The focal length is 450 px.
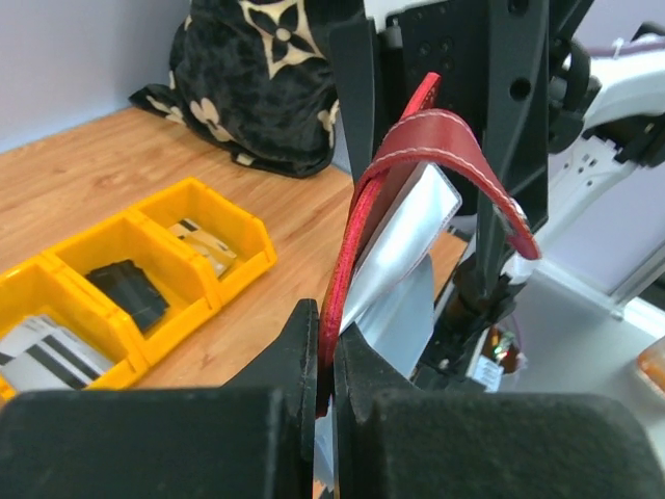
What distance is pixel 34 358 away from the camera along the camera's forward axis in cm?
48.2

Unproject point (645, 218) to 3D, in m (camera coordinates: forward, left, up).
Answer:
(0.773, -0.543, 0.053)

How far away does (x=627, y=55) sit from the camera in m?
0.392

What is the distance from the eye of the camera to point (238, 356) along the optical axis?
0.575 m

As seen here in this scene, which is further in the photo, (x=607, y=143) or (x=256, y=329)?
(x=256, y=329)

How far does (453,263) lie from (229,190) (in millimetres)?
427

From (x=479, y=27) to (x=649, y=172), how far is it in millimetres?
715

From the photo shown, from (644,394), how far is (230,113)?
0.833m

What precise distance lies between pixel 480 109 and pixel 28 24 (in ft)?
2.507

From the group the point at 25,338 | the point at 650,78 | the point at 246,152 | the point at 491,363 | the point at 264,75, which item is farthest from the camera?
the point at 246,152

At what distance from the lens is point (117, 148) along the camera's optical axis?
80.1 centimetres

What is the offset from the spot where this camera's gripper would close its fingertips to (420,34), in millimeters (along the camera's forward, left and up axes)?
(50, -40, 115)

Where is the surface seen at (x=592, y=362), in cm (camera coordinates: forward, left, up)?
(73.7, -43.0, -18.7)

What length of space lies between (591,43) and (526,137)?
650mm

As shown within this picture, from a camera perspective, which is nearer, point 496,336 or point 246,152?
point 496,336

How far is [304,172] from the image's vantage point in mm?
868

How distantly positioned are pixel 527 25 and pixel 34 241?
0.663 meters

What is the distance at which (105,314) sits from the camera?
477 mm

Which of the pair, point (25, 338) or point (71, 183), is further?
point (71, 183)

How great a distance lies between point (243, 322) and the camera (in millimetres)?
611

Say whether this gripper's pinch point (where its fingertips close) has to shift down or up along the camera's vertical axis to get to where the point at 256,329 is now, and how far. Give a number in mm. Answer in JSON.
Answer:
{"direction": "down", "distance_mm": 88}

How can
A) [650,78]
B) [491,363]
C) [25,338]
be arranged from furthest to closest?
[491,363] → [25,338] → [650,78]

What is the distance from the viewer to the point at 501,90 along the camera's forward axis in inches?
6.85

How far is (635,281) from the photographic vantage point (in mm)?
828

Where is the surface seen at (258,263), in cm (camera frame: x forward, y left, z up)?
(64.1, 10.6, -2.0)

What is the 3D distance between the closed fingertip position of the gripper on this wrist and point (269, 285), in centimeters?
53.0

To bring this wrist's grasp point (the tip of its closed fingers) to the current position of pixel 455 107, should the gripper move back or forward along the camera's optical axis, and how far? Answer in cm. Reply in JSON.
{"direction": "forward", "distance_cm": 5.3}
